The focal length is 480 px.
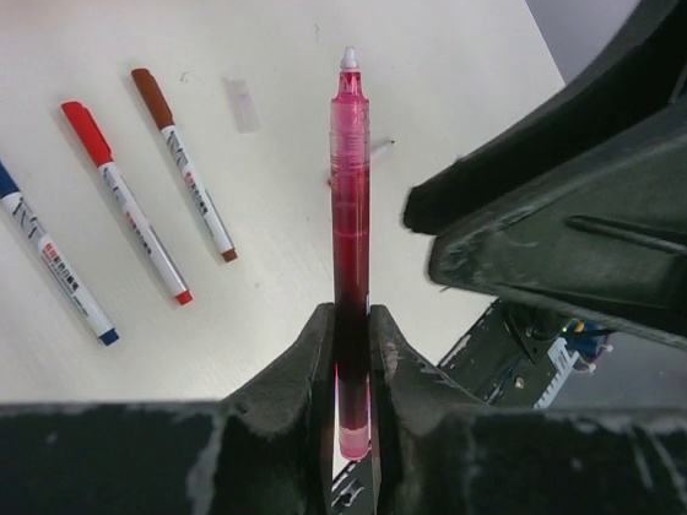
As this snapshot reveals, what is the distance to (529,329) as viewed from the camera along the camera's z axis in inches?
19.29

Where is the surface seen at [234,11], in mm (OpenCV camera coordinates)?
(-85, -194, 374)

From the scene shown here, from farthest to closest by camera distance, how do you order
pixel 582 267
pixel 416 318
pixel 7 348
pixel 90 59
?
pixel 416 318
pixel 90 59
pixel 7 348
pixel 582 267

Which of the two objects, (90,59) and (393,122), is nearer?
(90,59)

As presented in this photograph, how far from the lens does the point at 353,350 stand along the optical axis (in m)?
0.132

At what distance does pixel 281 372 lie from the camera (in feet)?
0.303

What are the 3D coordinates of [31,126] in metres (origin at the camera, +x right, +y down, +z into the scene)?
(-0.184, -0.077, 0.285)

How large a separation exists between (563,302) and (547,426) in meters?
0.098

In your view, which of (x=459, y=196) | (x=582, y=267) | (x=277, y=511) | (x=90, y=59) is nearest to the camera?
(x=277, y=511)

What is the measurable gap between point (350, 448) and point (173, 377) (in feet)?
0.627

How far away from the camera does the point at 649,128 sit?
109 millimetres

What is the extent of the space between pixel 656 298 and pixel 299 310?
26.7 cm

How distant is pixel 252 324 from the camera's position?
33.9 cm

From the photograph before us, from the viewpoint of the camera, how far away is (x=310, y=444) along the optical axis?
0.067 meters

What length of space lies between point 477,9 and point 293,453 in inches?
24.48

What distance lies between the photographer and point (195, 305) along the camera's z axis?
1.049ft

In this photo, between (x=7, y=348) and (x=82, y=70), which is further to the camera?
(x=82, y=70)

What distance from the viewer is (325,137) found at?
0.402 m

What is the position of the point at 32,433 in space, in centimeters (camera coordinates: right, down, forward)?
(-2.2, 1.2, 3.4)

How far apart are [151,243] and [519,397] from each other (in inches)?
14.68

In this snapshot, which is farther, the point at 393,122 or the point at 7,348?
the point at 393,122

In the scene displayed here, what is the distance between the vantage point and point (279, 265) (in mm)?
358

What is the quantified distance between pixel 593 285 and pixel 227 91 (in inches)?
12.28
